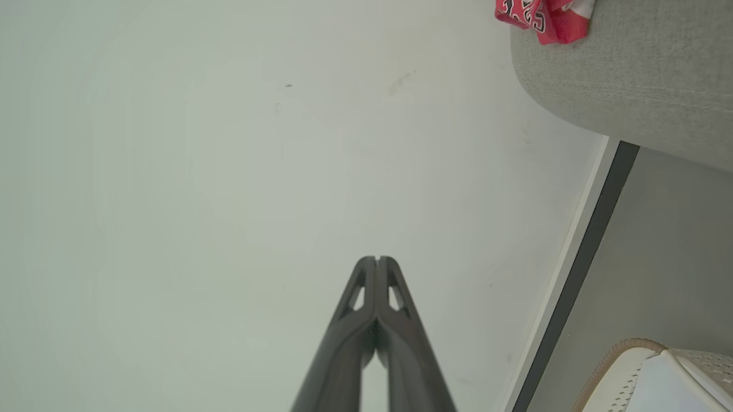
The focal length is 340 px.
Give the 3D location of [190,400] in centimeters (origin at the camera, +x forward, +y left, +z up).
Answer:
(73.9, 41.8, -45.6)

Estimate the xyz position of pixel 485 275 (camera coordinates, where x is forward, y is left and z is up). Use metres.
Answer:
(0.664, -0.239, -0.142)

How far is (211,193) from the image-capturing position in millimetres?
578

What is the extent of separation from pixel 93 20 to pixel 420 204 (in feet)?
1.801

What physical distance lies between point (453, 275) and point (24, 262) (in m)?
0.804

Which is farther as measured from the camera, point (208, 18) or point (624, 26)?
point (208, 18)

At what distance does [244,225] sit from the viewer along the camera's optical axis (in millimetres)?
600

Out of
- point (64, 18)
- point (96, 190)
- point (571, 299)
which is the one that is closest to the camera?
point (64, 18)

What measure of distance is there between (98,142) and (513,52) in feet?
2.002

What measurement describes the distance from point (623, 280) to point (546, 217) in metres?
0.177

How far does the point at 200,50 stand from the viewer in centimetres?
50.7

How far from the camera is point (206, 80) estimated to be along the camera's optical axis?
521 mm

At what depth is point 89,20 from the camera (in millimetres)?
484

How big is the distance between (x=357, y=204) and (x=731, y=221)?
0.545 m

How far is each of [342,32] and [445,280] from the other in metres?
0.467

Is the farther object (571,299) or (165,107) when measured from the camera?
(571,299)

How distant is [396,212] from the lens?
60.7 cm

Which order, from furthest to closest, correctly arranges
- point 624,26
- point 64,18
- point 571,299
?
point 571,299 → point 64,18 → point 624,26

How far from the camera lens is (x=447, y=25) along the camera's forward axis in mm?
511

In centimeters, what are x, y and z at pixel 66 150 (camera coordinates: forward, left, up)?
(53.8, 47.5, 8.8)

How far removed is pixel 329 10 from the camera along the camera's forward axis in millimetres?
498

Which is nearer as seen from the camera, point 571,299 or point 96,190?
point 96,190

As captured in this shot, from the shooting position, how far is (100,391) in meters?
0.716
